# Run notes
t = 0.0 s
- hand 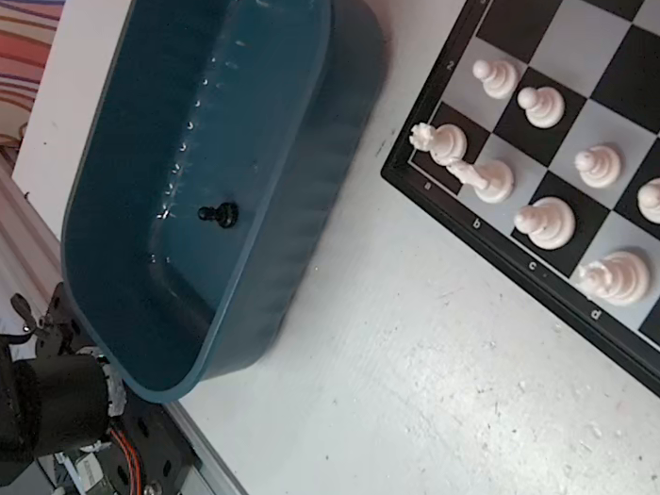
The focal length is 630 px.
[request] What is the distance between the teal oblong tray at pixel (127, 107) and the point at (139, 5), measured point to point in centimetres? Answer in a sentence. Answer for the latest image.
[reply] The direct distance between the teal oblong tray at pixel (127, 107) and the point at (139, 5) works out to 6.1 centimeters.
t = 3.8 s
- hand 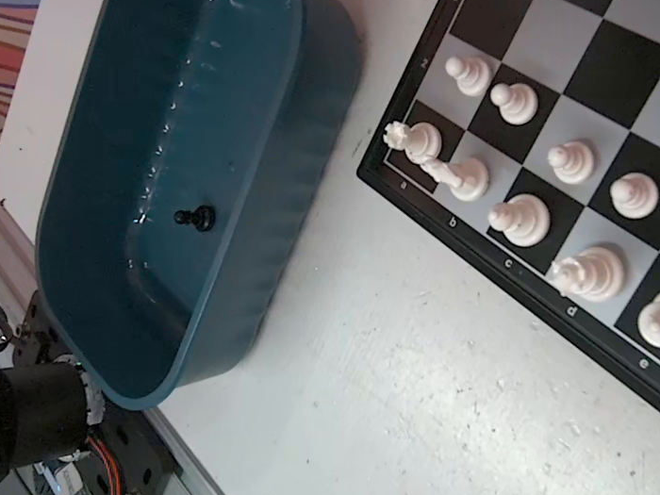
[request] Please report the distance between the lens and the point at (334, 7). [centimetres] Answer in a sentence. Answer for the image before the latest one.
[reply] The camera sees the point at (334, 7) at a depth of 28.5 centimeters.
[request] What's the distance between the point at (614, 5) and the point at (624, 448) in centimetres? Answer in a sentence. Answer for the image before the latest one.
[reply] As the crow flies, the point at (614, 5) to the point at (624, 448) is 17.1 centimeters.
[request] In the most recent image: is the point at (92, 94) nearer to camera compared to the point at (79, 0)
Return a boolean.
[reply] True
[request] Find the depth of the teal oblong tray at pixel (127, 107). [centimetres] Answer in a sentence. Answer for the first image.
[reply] The teal oblong tray at pixel (127, 107) has a depth from the camera of 41.4 centimeters.
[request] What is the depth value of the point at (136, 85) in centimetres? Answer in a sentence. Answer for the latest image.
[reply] As far as I can tell, the point at (136, 85) is 41.5 centimeters from the camera.
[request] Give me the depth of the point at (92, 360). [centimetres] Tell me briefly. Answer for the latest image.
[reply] The depth at the point at (92, 360) is 37.9 centimeters.
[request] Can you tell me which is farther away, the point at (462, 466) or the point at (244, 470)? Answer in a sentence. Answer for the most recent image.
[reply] Of the point at (462, 466) and the point at (244, 470), the one with the larger depth is the point at (244, 470).
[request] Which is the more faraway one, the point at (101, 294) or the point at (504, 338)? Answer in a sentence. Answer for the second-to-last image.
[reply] From the camera's viewpoint, the farther of the point at (101, 294) and the point at (504, 338) is the point at (101, 294).
